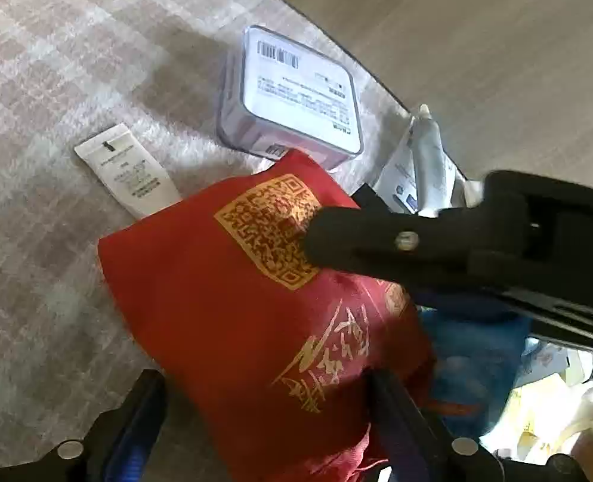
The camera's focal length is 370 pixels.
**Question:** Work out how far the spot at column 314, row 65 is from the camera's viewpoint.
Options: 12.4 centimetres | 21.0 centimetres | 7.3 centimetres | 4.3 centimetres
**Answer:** 21.0 centimetres

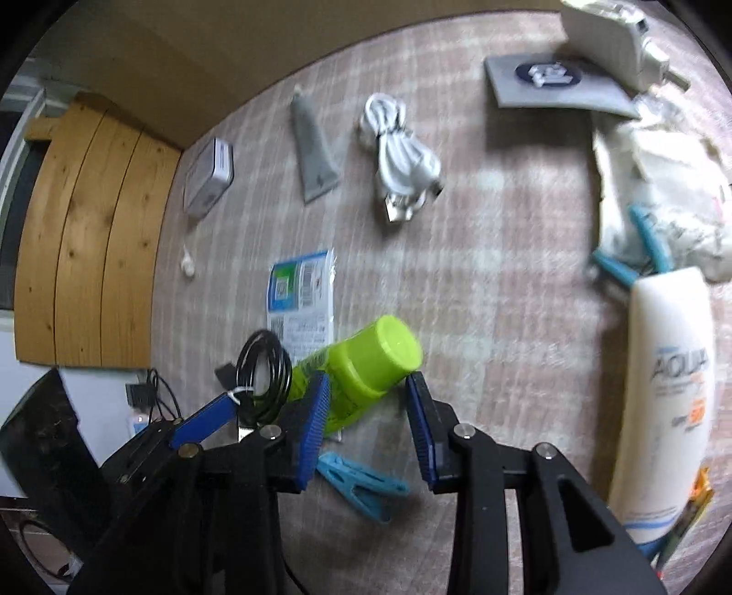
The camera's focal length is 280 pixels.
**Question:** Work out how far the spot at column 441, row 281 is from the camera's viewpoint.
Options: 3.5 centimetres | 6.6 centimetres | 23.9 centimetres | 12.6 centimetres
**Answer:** 12.6 centimetres

